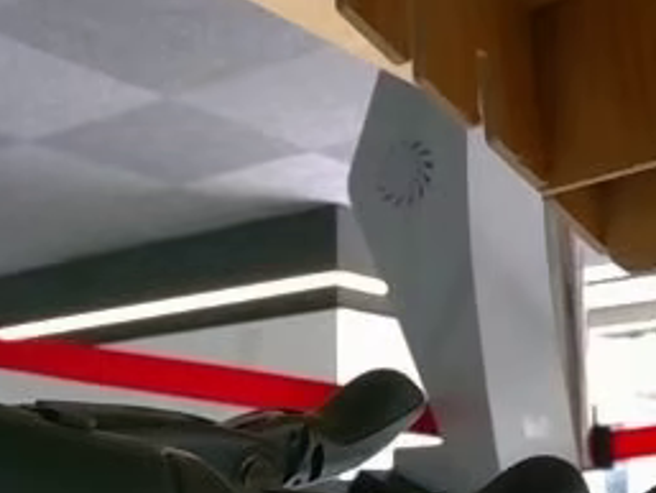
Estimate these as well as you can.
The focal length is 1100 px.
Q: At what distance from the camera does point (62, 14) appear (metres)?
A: 2.25
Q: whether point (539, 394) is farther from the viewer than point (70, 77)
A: no
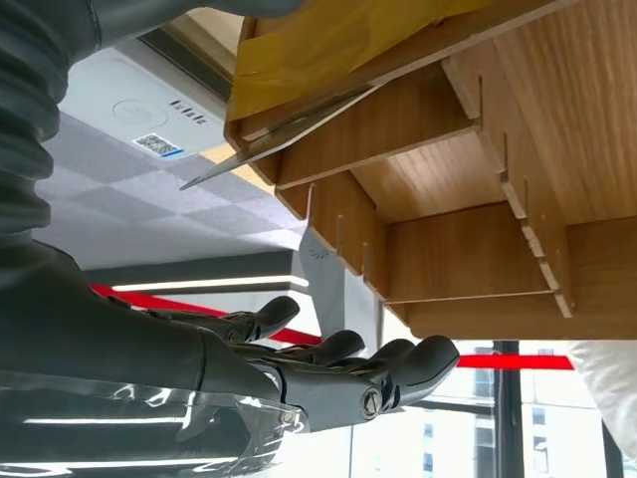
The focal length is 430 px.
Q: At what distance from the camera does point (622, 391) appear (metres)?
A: 0.71
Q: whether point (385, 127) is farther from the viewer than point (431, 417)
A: no
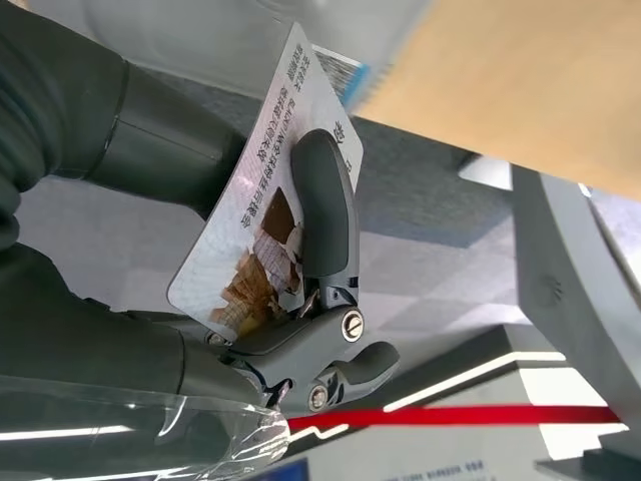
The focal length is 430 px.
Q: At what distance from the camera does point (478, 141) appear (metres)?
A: 0.25
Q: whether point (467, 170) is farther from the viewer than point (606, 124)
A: yes
